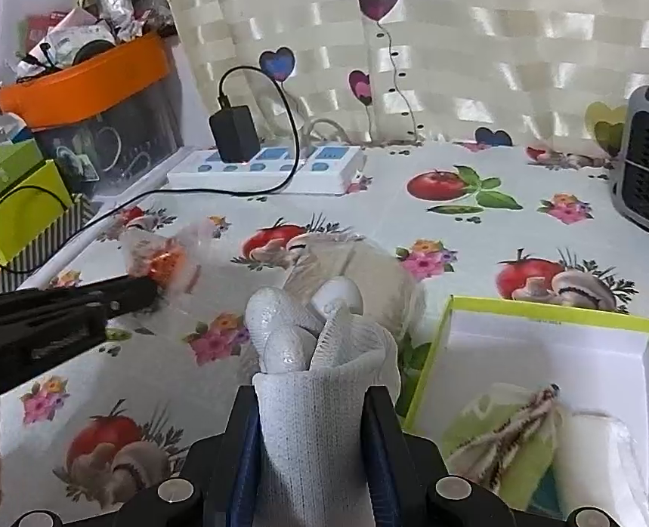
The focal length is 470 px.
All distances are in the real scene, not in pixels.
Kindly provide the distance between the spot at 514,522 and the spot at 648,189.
40.2 cm
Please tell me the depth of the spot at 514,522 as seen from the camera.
6.5 cm
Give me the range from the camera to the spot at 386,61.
52.0 cm
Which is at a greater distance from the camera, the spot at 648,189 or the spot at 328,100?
the spot at 328,100
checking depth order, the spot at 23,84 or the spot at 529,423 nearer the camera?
the spot at 529,423
